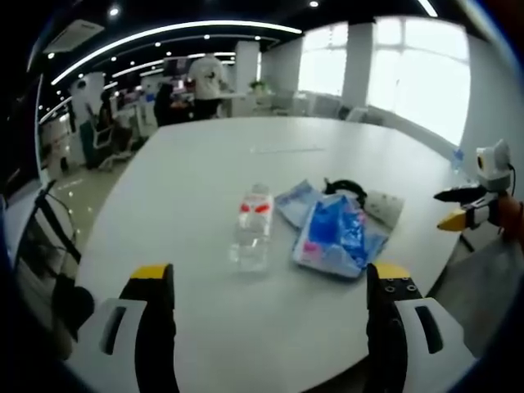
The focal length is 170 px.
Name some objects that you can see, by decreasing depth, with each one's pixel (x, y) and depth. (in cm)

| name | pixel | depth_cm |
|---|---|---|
| green potted plant | [259, 87] | 290.0 |
| black cable | [351, 186] | 39.9 |
| clear plastic bottle | [264, 199] | 26.8 |
| blue plastic package | [336, 237] | 22.4 |

